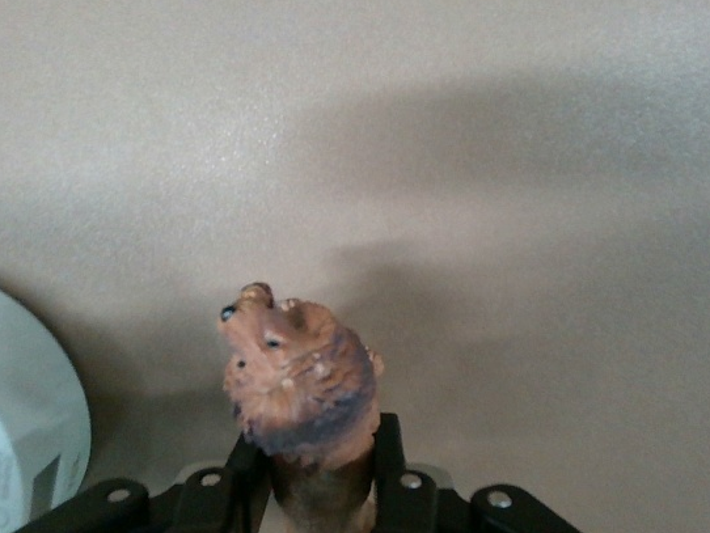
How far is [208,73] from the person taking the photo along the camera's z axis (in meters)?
0.159

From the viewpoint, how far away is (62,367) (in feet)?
0.587

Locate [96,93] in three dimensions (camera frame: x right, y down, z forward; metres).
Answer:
(-0.083, -0.056, 0.163)

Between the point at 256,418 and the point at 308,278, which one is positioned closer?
the point at 256,418

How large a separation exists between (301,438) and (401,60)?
0.369 feet

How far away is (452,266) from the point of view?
167mm

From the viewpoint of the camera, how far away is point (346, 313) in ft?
0.567

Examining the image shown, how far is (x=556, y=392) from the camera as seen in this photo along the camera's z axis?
174mm

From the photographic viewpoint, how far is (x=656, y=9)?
146 mm

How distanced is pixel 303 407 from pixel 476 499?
4.4 cm

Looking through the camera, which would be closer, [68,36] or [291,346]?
[291,346]

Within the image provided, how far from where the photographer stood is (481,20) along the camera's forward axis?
150 mm

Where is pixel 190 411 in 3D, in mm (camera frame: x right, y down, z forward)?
(-60, 54, 186)

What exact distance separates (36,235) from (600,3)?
19.5cm

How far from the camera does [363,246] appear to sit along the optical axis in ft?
0.549

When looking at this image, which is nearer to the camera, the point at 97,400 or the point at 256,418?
the point at 256,418

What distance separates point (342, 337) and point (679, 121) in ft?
0.402

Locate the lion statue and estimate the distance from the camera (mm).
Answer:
(300, 390), 105 mm
